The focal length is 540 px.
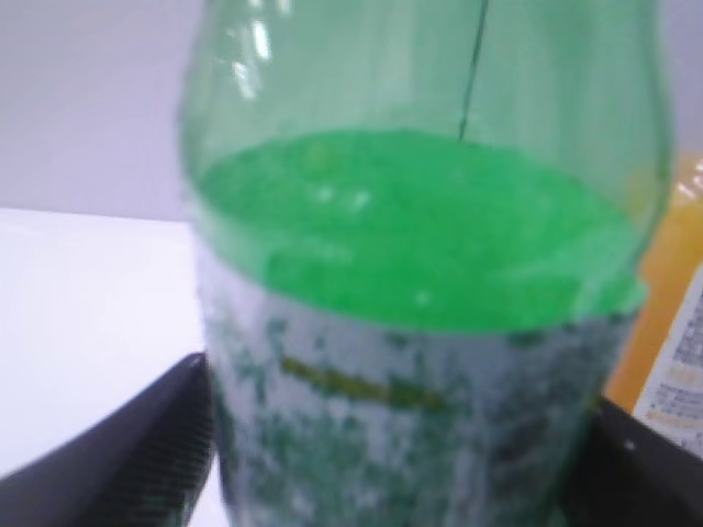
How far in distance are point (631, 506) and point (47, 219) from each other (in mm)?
379

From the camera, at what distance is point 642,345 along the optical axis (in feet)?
0.49

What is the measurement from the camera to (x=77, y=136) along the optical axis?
0.34 m

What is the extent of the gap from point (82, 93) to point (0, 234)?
0.10 meters

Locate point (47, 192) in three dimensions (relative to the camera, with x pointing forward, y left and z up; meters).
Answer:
(0.359, 0.203, 0.036)

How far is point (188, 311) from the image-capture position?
0.942 feet

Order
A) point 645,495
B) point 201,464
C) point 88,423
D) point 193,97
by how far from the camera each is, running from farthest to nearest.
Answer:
point 193,97 → point 88,423 → point 201,464 → point 645,495

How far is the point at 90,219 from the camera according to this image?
0.36 metres

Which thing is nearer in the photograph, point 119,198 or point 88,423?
point 88,423

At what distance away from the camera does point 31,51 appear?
31.1 centimetres

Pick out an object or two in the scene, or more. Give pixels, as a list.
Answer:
- sprite bottle (423, 320)

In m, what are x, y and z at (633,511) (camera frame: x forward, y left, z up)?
(0.072, -0.037, -0.035)

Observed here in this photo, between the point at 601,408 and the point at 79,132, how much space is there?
1.109 feet

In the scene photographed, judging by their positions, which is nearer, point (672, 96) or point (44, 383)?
point (44, 383)

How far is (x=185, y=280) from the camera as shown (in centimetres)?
31.1

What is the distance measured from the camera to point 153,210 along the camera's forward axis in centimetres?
36.3

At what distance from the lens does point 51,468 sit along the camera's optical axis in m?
0.07

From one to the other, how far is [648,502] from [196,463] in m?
0.08
